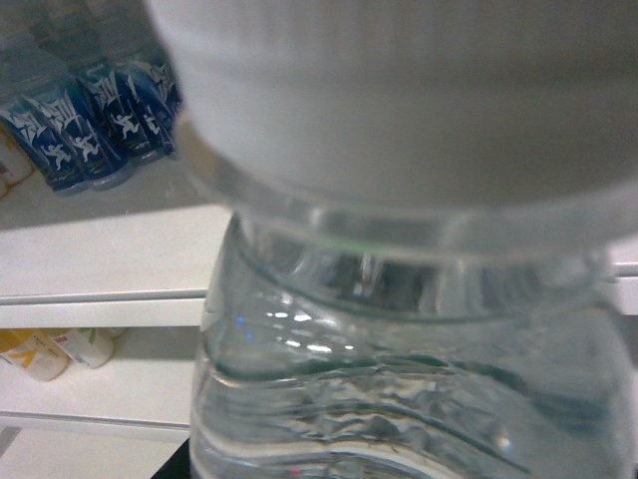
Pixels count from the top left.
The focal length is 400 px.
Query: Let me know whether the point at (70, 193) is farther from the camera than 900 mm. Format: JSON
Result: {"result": false}
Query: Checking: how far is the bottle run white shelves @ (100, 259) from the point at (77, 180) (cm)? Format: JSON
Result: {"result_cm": 22.7}
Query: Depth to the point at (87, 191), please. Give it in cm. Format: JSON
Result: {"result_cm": 59.9}
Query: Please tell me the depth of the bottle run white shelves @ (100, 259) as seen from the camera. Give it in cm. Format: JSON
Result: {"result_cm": 44.0}
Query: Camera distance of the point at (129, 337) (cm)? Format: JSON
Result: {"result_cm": 77.3}
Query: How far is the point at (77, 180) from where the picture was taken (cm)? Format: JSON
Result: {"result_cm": 59.2}
